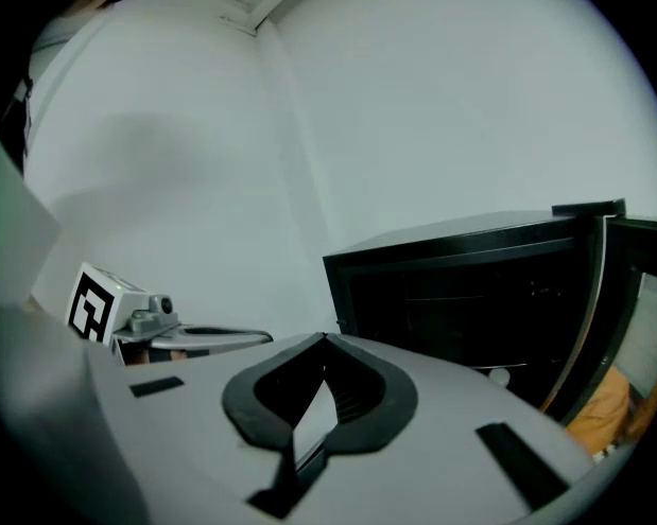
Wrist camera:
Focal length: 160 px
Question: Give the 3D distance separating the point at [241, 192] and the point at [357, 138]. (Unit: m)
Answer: 0.444 m or so.

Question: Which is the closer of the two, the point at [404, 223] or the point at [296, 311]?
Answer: The point at [404, 223], I think.

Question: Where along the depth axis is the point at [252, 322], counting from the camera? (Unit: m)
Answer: About 0.471 m.

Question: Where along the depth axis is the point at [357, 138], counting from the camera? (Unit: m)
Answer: Its depth is about 0.472 m.

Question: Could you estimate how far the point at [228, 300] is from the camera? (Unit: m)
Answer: 0.425 m or so.

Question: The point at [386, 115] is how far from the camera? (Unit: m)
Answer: It's about 0.395 m away.

